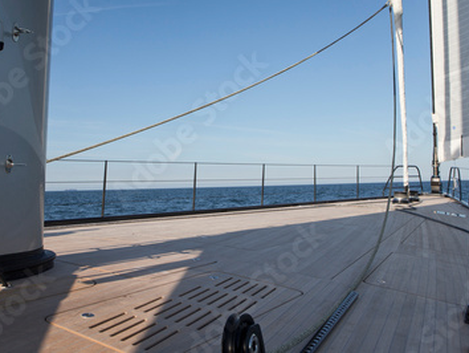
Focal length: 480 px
Seen from the camera, which is farther off, pixel column 37, row 154 or the deck hatch located at column 172, row 312?

Pixel column 37, row 154

Please report the distance between the lens and pixel column 28, row 122.

8.8 ft

Find the distance between pixel column 36, row 190 and the deck hatch located at column 172, row 312.

3.7 ft

distance camera pixel column 36, row 190

9.0 ft

what is distance of pixel column 35, row 63 to the camera

9.0 ft

What distance is there between pixel column 37, row 154 and pixel column 28, row 122?

0.6 ft

